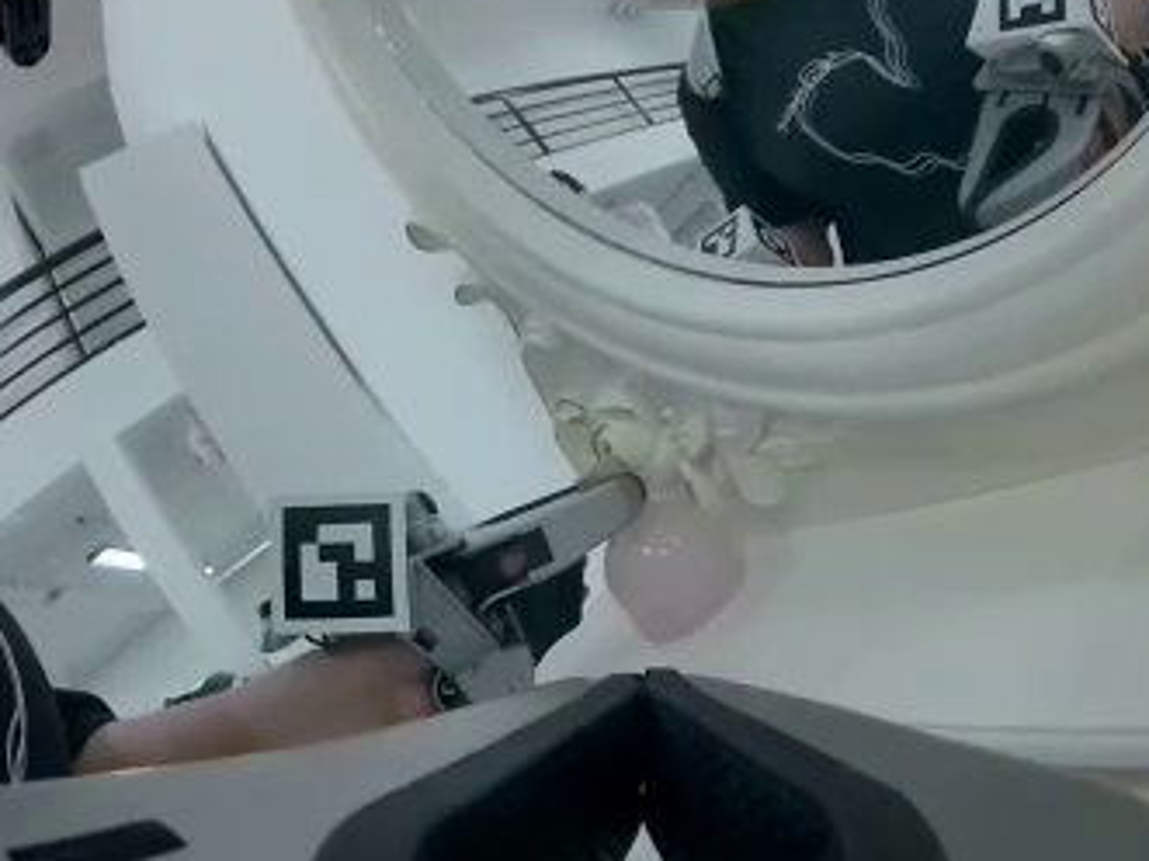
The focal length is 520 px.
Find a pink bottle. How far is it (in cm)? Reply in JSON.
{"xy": [675, 564], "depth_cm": 29.9}
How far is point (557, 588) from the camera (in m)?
0.282
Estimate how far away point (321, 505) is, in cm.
21.5
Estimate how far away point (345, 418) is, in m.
0.803
